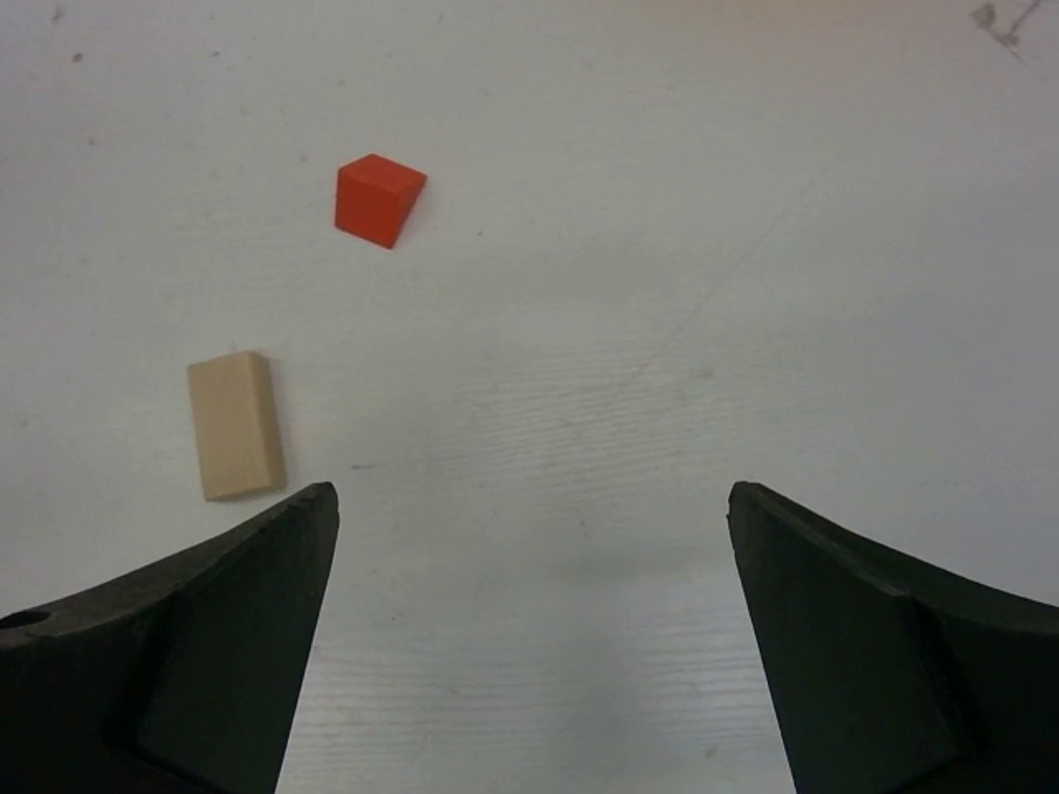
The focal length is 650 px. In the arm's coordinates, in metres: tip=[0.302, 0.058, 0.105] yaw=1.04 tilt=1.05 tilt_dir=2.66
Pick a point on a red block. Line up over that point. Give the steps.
Red block: pixel (378, 199)
Spot straight below the gripper: (562, 499)
Gap right in the image ≈ -0.075 m
Gap up in the image ≈ 0.123 m
Image right, in the arm's axes = (cos(yaw), sin(yaw)) = (cos(1.04), sin(1.04)) = (0.506, 0.862)
Image up, in the arm's axes = (-sin(yaw), cos(yaw)) = (-0.862, 0.506)
Move = gap right * image right + gap up * image up = -0.075 * (0.506, 0.862) + 0.123 * (-0.862, 0.506) = (-0.144, -0.002) m
New position = tip + move = (0.302, 0.058) + (-0.144, -0.002) = (0.158, 0.056) m
Length of the move = sqrt((-0.144)^2 + (-0.002)^2) = 0.144 m
Already lined up (within 0.02 m)? 0.144 >= 0.02, so no
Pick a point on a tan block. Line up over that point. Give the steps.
Tan block: pixel (232, 424)
Spot straight below the gripper: (562, 499)
Gap right in the image ≈ -0.132 m
Gap up in the image ≈ 0.030 m
Image right, in the arm's axes = (cos(yaw), sin(yaw)) = (cos(1.04), sin(1.04)) = (0.506, 0.862)
Image up, in the arm's axes = (-sin(yaw), cos(yaw)) = (-0.862, 0.506)
Move = gap right * image right + gap up * image up = -0.132 * (0.506, 0.862) + 0.030 * (-0.862, 0.506) = (-0.093, -0.099) m
New position = tip + move = (0.302, 0.058) + (-0.093, -0.099) = (0.209, -0.041) m
Length of the move = sqrt((-0.093)^2 + (-0.099)^2) = 0.136 m
Already lined up (within 0.02 m)? 0.136 >= 0.02, so no
